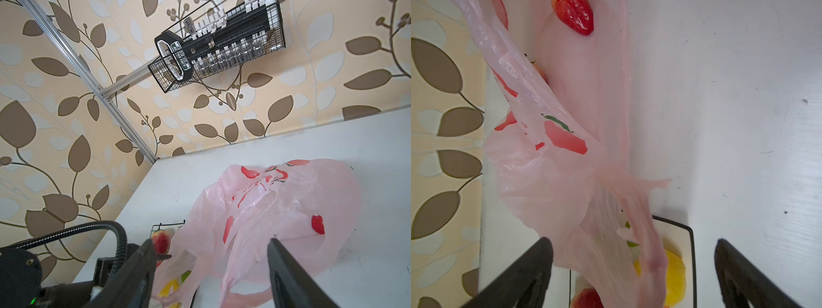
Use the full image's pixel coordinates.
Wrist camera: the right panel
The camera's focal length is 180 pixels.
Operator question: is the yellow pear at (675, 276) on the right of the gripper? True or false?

True

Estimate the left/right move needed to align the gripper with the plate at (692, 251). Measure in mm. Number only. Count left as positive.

-71

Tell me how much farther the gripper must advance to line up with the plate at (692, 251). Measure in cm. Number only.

8

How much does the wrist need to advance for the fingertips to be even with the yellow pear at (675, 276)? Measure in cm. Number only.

5

